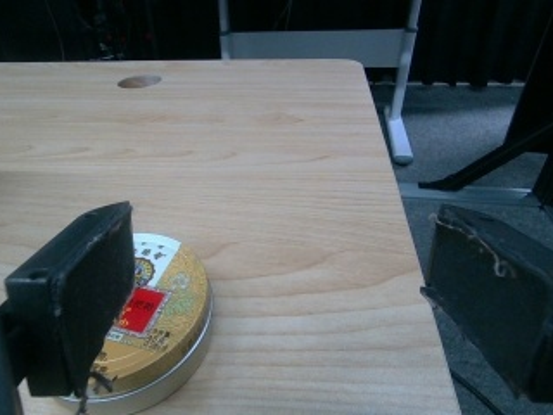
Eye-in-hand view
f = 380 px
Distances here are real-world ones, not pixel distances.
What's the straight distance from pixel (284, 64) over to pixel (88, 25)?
1.62 m
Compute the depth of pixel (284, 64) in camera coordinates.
0.46 m
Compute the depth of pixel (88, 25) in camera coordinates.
1.65 m
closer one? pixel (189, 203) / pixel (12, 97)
pixel (189, 203)
